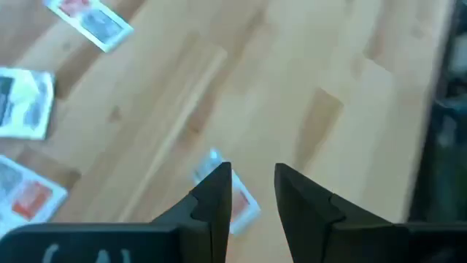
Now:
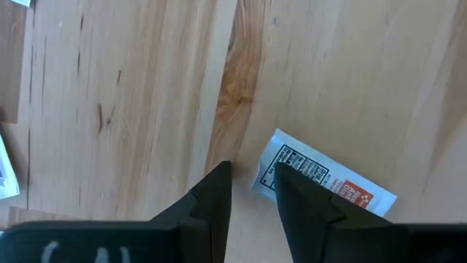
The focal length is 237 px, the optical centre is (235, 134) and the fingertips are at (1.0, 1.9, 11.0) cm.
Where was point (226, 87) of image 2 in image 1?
[188, 122]
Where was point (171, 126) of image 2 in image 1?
[152, 134]
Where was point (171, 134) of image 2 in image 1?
[151, 138]
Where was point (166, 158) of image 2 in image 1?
[142, 150]
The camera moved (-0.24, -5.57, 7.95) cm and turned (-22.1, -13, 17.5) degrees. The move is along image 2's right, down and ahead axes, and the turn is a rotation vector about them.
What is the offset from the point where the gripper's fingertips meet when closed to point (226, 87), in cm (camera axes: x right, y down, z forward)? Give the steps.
Same point in image 1: (188, 122)
Lens distortion: small
Without the rotation = (188, 122) rotated by (22.1, 13, -17.5) degrees = (224, 34)
Parallax in y = 34 - 87 = -53 px
Pixels from centre = 34 - 134 = -100 px
Depth = (focal length * move down - pixels from centre * move ahead) / parallax = (237 * (-5.57) - (-100) * 7.95) / (-53) = (-1320.09 - (-795)) / (-53) = -525.09 / (-53) = 9.9 cm
Right of the camera = (x - centre x) * depth / focal length = (226 - 235) * 9.9 / 237 = -0.4 cm
Down from the camera = (y - centre y) * depth / focal length = (87 - 134) * 9.9 / 237 = -2.0 cm
From the fingertips = (right, down, depth) - fingertips = (-0.4, -2.0, 9.9) - (1.0, 1.9, 11.0) = (-1.4, -3.9, -1.1) cm
If I closed now, would that point be between the fingertips? no
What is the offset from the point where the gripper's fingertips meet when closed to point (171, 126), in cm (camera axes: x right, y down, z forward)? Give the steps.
Same point in image 1: (152, 134)
Lens distortion: small
Without the rotation = (152, 134) rotated by (22.1, 13, -17.5) degrees = (195, 59)
Parallax in y = 59 - 126 = -67 px
Pixels from centre = 59 - 134 = -75 px
Depth = (focal length * move down - pixels from centre * move ahead) / parallax = (237 * (-5.57) - (-75) * 7.95) / (-67) = (-1320.09 - (-596.25)) / (-67) = -723.84 / (-67) = 10.8 cm
Right of the camera = (x - centre x) * depth / focal length = (171 - 235) * 10.8 / 237 = -2.9 cm
Down from the camera = (y - centre y) * depth / focal length = (126 - 134) * 10.8 / 237 = -0.4 cm
From the fingertips = (right, down, depth) - fingertips = (-2.9, -0.4, 10.8) - (1.0, 1.9, 11.0) = (-3.9, -2.3, -0.2) cm
If I closed now, would that point be between the fingertips? no
